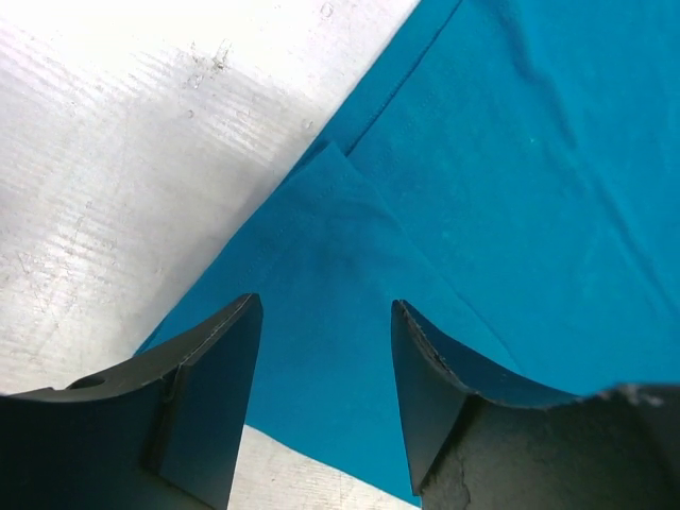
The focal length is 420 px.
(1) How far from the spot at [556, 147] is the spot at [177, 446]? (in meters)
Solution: 0.228 m
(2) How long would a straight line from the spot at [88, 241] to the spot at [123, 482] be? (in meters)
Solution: 0.122 m or so.
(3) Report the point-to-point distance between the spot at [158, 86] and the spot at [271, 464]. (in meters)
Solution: Estimated: 0.190 m.
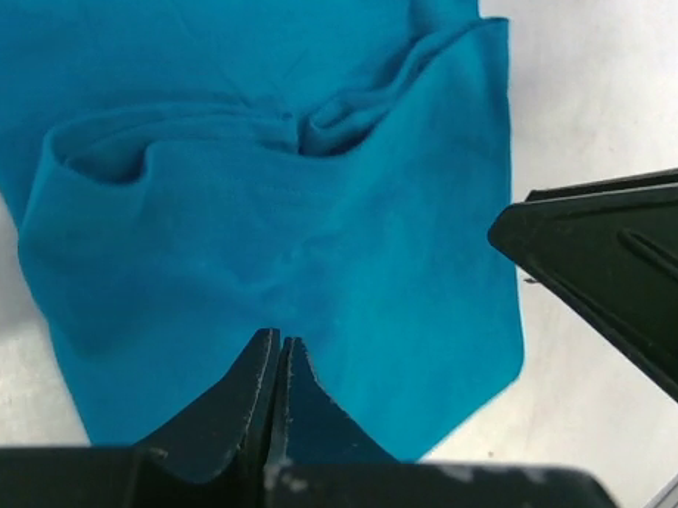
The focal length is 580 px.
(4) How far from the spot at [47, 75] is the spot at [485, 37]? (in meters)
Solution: 0.197 m
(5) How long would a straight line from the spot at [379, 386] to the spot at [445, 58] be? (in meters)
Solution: 0.155 m or so.
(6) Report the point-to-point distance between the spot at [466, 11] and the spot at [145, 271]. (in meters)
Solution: Estimated: 0.191 m.
